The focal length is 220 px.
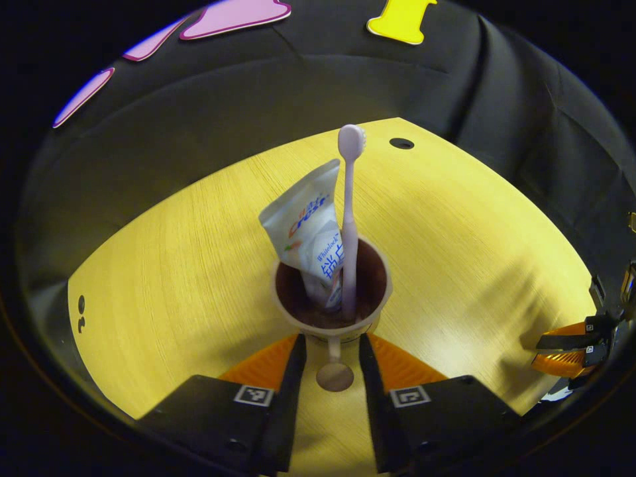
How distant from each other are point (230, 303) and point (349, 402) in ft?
0.619

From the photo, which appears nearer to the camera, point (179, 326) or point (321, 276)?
point (321, 276)

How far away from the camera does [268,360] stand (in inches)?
4.01

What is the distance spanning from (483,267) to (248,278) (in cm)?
31.7

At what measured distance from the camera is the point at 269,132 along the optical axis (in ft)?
1.139

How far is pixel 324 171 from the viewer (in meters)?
0.094

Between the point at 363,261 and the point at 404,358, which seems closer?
the point at 404,358

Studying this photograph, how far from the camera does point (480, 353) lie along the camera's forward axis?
163mm

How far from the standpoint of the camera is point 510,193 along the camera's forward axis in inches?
11.84

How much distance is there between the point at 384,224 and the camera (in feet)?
0.917

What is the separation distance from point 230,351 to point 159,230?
0.279 meters

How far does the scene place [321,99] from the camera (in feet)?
1.047

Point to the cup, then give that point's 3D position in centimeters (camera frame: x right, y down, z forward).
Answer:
(372, 281), at (4.0, 3.6, 14.9)

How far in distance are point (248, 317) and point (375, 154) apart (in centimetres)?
38.2

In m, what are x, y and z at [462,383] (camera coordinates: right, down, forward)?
(0.064, 0.075, 0.056)

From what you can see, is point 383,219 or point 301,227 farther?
point 383,219

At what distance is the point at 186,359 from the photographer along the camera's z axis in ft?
0.626

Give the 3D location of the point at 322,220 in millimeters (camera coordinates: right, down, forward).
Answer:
(2, -10, 108)
